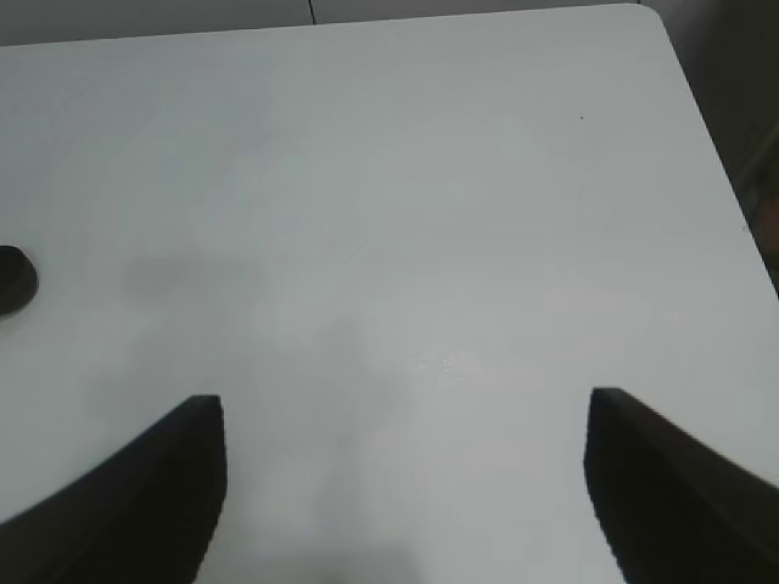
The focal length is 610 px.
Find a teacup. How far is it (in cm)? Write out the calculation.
Location: (15, 281)
Endpoints: (19, 250), (19, 310)
Size in pixels = 310 - 250 = 60 px
Physical size: about 4.1 cm
Depth = focal length * physical size / size in pixels = 610 * 4.1 / 60 = 41.7 cm
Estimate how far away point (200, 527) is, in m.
0.11
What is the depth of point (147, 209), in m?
0.47
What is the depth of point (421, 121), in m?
0.53
